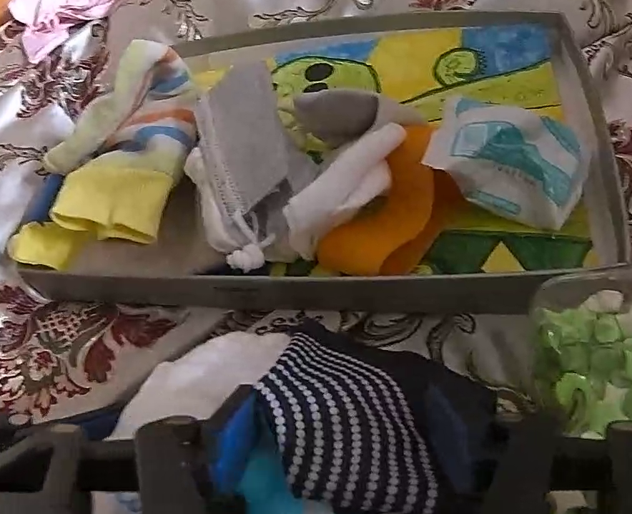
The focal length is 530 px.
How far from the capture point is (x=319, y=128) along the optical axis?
313 millimetres

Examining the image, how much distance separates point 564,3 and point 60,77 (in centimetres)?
48.9

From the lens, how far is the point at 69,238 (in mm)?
316

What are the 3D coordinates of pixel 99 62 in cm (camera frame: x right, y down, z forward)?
(-23.1, -20.5, 50.2)

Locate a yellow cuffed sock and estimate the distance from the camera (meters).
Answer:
(116,202), 0.291 meters

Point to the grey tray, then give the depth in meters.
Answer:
[575, 63], 0.313 meters

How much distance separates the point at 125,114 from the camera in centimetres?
31.9

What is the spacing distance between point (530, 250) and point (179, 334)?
7.54 inches

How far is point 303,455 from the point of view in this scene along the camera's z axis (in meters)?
0.14

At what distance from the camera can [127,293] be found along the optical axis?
0.960 feet

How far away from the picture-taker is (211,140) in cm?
28.3

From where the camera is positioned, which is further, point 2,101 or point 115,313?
point 2,101

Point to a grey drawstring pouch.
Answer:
(244,144)

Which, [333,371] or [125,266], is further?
[125,266]

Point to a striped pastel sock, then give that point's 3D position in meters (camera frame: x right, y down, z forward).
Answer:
[137,109], at (-0.118, -0.097, 0.326)

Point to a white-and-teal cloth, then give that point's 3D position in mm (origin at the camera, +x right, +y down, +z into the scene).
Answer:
[516, 166], at (99, -46, 249)

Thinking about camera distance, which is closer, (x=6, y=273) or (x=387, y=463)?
(x=387, y=463)

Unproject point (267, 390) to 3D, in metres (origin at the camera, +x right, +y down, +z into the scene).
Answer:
(-0.015, 0.040, 0.155)

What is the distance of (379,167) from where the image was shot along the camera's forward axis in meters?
0.26

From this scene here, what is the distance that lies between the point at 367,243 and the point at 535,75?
0.677 ft

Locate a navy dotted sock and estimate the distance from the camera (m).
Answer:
[359,431], 0.144 m

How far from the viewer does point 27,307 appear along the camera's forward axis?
0.32 m

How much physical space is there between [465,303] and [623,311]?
8.1cm
